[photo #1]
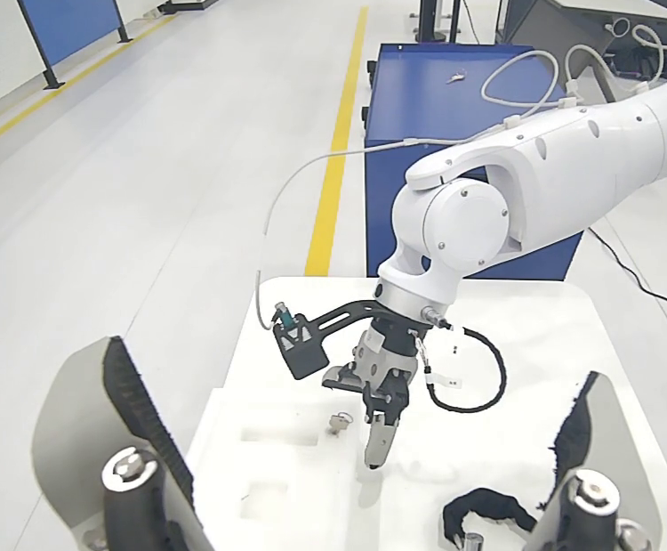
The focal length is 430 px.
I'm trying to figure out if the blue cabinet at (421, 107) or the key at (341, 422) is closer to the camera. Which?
The key.

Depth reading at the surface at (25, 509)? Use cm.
Roughly 109.2 centimetres.

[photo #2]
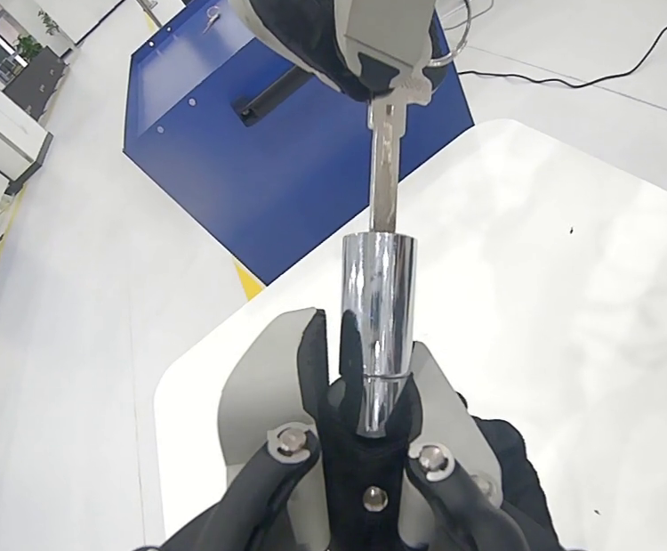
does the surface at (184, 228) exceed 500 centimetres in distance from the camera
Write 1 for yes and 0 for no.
0

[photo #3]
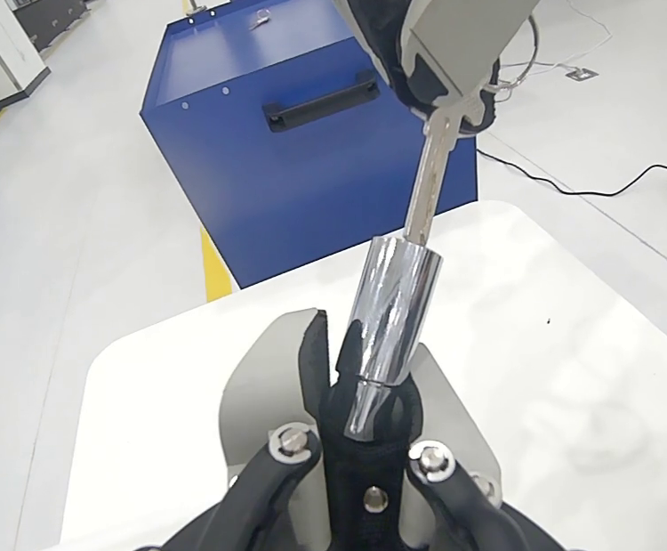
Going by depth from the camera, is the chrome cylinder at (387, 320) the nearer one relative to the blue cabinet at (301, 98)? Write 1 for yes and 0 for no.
1

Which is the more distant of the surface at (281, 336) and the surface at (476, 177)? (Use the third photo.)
The surface at (476, 177).

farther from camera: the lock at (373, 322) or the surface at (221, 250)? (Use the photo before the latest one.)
The surface at (221, 250).

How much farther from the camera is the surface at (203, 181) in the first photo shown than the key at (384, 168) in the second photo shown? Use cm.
233.8 centimetres.

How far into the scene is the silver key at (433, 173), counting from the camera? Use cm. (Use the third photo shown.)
Roughly 11.9 centimetres.

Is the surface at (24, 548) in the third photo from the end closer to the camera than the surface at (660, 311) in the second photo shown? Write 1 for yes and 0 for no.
0

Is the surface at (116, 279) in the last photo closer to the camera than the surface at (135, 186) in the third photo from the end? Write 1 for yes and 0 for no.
1

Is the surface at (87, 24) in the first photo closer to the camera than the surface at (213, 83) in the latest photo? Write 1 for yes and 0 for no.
0

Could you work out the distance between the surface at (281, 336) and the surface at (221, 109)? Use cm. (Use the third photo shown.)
Roughly 48.6 centimetres.

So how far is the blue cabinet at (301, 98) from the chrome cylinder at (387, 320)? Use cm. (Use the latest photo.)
Roughly 49.8 centimetres.

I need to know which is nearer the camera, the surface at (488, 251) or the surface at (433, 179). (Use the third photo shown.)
The surface at (433, 179).

